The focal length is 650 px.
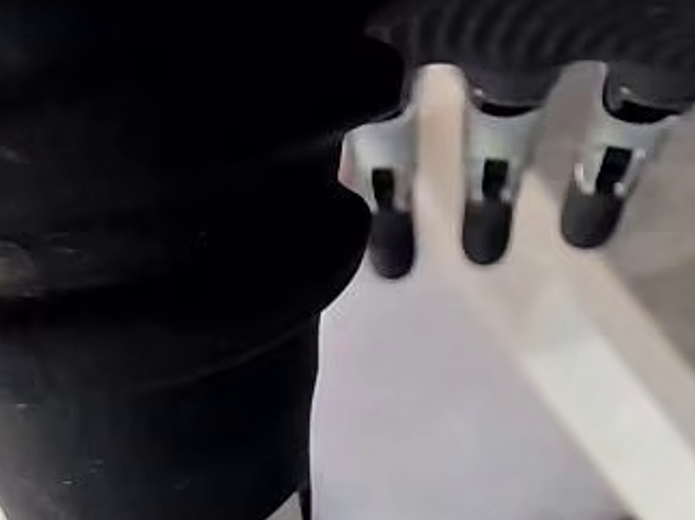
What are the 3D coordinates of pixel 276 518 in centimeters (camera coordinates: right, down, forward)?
(-0.8, 2.8, 7.0)

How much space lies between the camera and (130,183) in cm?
5.1

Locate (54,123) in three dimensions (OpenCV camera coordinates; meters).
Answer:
(-0.020, -0.009, 0.049)

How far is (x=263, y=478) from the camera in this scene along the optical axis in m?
0.067

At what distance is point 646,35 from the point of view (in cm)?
8.9

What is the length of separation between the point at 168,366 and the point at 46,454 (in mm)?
15

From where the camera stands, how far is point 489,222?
0.557 ft

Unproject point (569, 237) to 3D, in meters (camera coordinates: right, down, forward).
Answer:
(0.058, -0.006, 0.164)

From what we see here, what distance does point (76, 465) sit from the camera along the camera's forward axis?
61 mm

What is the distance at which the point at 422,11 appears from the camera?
7.9 cm

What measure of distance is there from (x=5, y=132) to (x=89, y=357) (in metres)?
0.018

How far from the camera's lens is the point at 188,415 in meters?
0.060

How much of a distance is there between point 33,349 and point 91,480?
0.58 inches

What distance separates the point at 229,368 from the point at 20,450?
20 millimetres

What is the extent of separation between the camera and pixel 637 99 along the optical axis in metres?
0.117

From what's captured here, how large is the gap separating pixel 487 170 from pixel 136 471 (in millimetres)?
115

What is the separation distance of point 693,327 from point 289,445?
9.49 inches

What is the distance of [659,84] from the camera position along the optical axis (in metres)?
0.106
